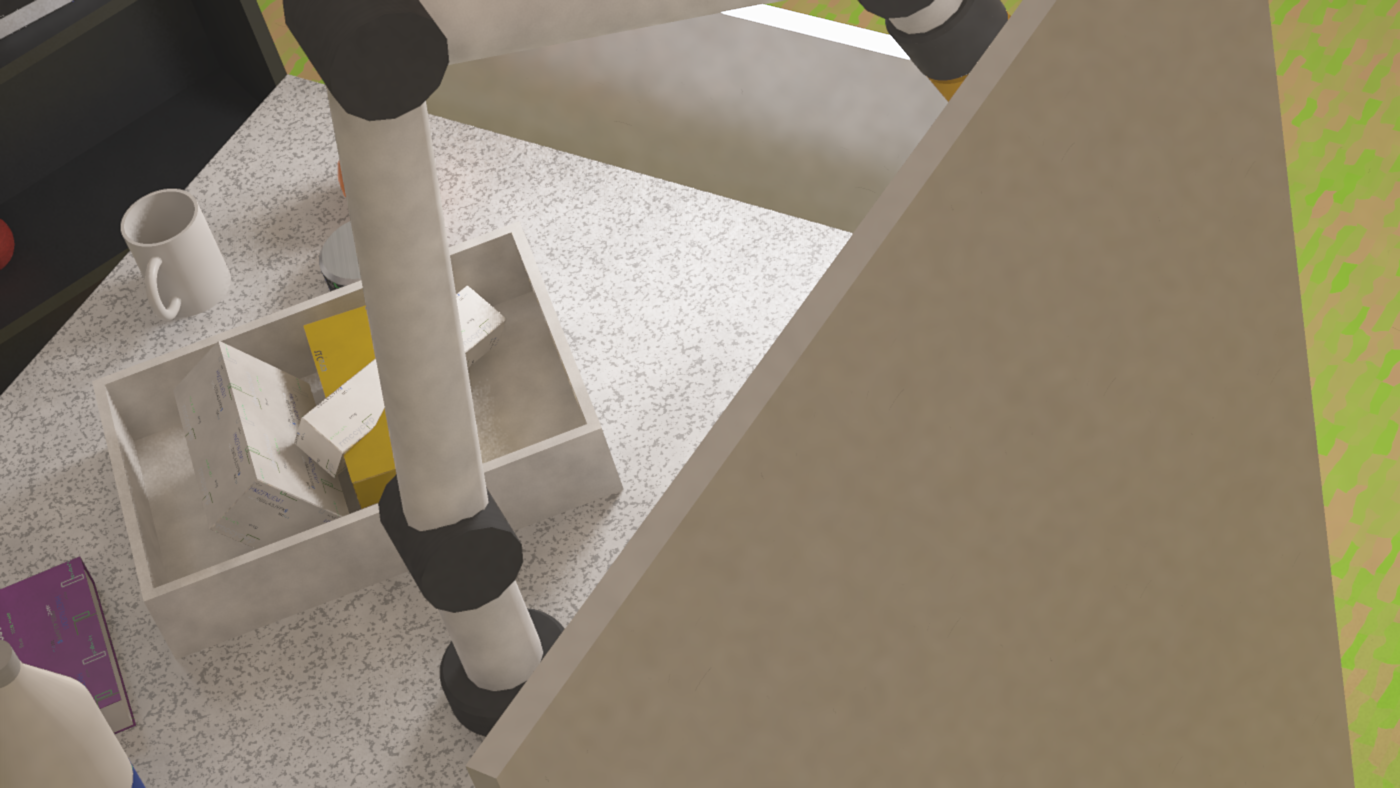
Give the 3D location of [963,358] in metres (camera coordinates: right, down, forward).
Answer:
(0.162, -0.022, 1.941)

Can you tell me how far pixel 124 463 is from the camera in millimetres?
2558

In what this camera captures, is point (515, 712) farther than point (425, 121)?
No

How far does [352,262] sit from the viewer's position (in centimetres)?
271.3

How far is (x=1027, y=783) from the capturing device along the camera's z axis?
221.6 centimetres

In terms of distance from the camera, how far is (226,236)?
2.825 metres

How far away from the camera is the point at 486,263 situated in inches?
104.40

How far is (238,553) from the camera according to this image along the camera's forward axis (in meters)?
2.556

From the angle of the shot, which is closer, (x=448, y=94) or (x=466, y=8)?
(x=466, y=8)

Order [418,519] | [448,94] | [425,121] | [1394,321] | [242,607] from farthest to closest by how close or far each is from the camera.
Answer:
[1394,321], [448,94], [242,607], [418,519], [425,121]

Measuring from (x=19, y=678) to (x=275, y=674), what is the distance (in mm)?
367

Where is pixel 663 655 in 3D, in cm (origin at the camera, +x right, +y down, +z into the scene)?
(-2.0, 14.3, 172.1)

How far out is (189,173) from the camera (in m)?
3.549

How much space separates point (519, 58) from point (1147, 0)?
0.957m

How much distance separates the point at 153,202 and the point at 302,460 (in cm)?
35.7

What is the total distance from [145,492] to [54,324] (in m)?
1.153

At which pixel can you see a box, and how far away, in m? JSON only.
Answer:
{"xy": [253, 449], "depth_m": 2.476}

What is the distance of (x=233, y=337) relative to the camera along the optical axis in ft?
8.611
